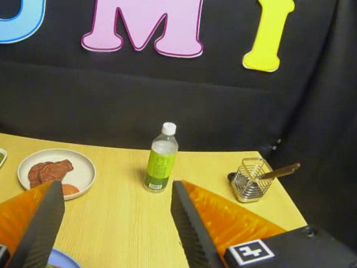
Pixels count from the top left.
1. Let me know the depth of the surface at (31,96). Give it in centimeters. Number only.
70.2
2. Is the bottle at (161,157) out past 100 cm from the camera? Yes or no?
no
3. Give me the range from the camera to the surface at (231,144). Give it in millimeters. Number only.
975
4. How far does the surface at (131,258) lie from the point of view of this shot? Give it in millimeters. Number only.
470
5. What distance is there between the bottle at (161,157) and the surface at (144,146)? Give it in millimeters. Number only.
304
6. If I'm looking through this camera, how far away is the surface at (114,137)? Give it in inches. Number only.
33.1
